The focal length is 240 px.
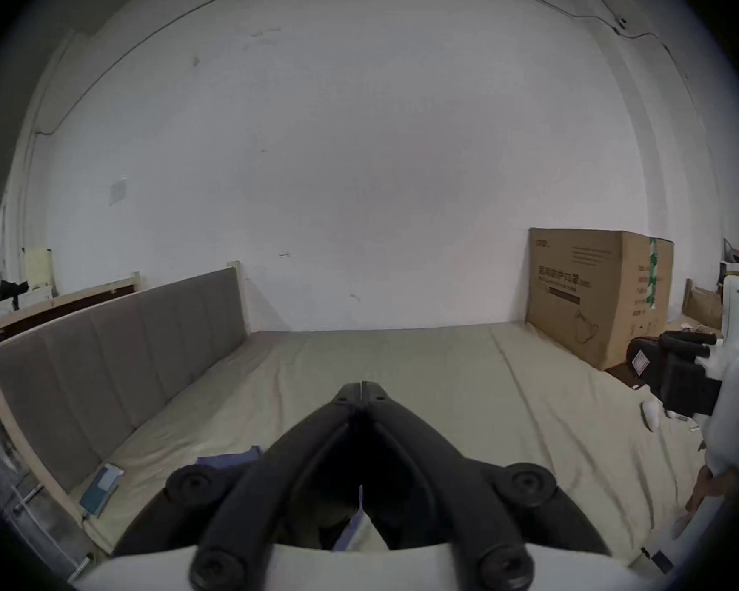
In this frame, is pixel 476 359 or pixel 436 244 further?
pixel 436 244

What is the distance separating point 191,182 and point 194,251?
15.24 inches

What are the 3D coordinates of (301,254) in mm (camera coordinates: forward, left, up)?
(1102, 321, 194)

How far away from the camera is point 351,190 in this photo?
1031 millimetres

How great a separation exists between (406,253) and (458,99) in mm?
857

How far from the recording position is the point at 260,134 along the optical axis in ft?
3.106

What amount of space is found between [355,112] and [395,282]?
0.845 meters

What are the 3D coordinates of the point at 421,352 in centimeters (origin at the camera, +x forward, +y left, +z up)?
(91.4, -20.2, -22.2)

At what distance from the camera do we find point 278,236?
1.079 m

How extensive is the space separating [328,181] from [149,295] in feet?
2.828

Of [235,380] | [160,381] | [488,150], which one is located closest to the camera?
[160,381]

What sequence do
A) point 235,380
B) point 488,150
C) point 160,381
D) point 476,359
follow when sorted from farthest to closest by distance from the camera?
point 488,150 > point 476,359 > point 235,380 > point 160,381

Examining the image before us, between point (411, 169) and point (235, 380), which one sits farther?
point (411, 169)

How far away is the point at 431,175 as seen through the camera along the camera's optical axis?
1.011 meters

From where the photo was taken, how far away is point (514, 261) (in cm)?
110.6

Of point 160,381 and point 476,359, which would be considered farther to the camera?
point 476,359

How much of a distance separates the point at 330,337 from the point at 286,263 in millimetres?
410

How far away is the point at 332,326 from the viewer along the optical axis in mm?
1186

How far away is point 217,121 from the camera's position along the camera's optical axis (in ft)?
2.979

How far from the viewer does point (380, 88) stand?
0.895m

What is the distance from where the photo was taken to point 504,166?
0.986 m

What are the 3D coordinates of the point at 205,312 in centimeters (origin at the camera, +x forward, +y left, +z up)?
(80.6, 63.8, -7.3)

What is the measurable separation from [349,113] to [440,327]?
113.4cm
